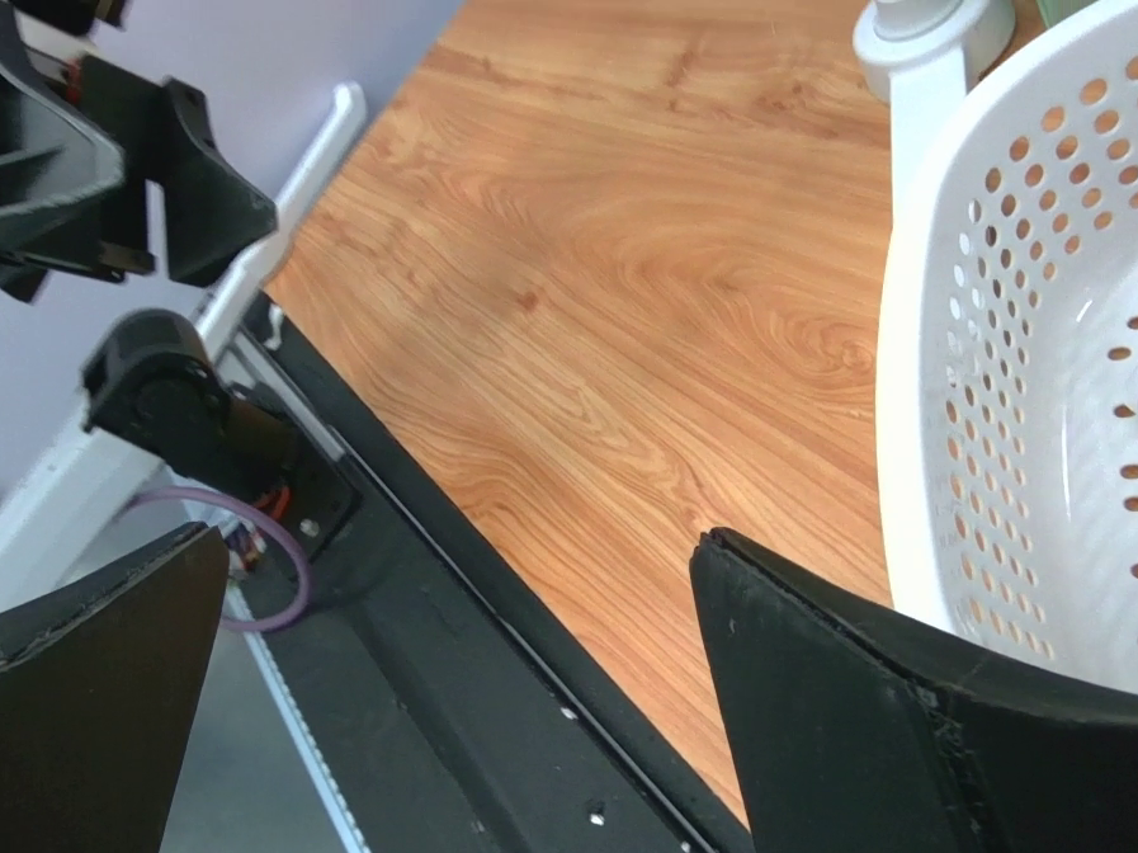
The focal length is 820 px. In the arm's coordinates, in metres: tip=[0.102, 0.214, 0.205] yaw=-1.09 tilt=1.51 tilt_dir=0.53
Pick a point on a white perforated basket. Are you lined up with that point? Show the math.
White perforated basket: pixel (1084, 543)
Going straight down, the gripper lands at: (828, 762)
Error right in the image ≈ 0.092 m
Error up in the image ≈ 0.049 m
Image right, in the arm's axes = (cos(yaw), sin(yaw)) = (cos(-1.09), sin(-1.09)) = (0.462, -0.887)
Image up, in the arm's axes = (-sin(yaw), cos(yaw)) = (0.887, 0.462)
Move = error right × image right + error up × image up = 0.092 × (0.462, -0.887) + 0.049 × (0.887, 0.462) = (0.086, -0.059) m
Goal = tip + move = (0.102, 0.214) + (0.086, -0.059) = (0.188, 0.155) m
Distance to move = √(0.086² + (-0.059)²) = 0.104 m
Lined up (within 0.02 m)? 0.104 ≥ 0.02, so no
